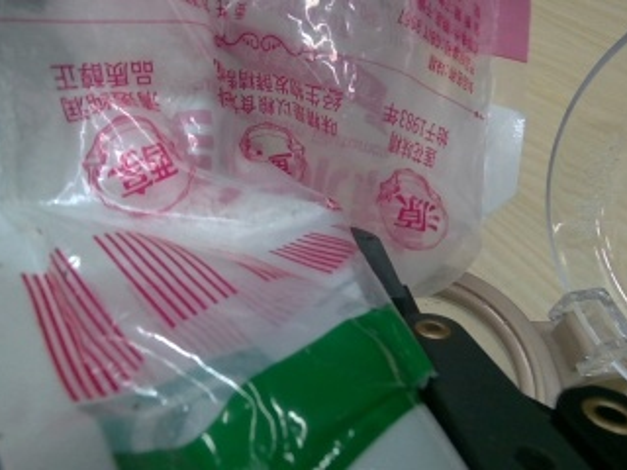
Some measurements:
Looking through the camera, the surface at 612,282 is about 0.23 m away.
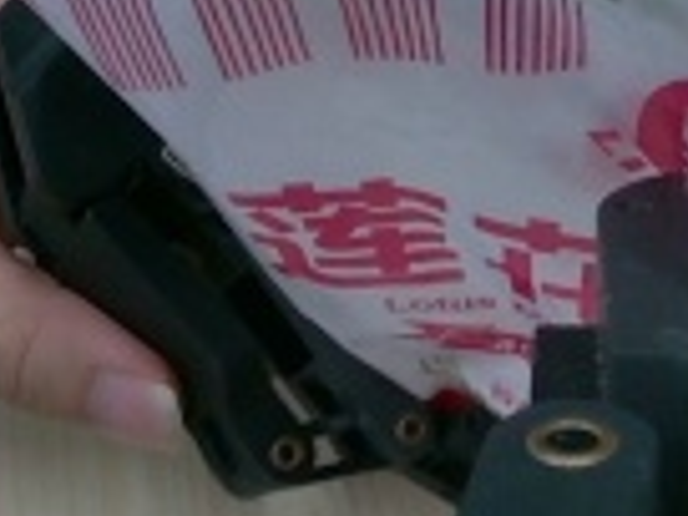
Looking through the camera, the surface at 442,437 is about 0.19 m away.
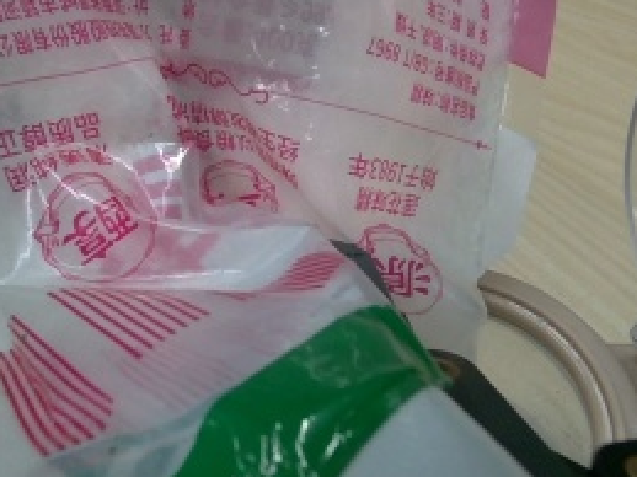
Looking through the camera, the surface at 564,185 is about 0.27 m away.
